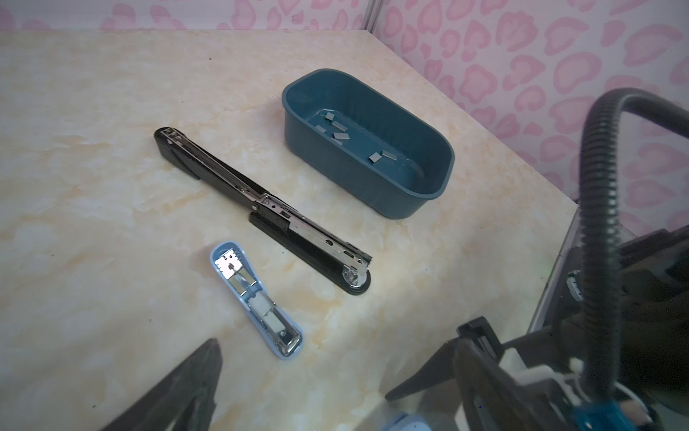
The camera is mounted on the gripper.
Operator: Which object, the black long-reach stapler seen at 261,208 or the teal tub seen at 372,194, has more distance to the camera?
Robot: The teal tub sits farther back.
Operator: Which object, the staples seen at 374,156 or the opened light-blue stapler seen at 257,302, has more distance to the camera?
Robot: The staples sits farther back.
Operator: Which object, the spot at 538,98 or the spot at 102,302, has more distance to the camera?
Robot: The spot at 538,98 sits farther back.
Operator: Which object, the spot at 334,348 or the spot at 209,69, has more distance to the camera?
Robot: The spot at 209,69 sits farther back.
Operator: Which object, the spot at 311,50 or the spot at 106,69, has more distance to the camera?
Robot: The spot at 311,50 sits farther back.
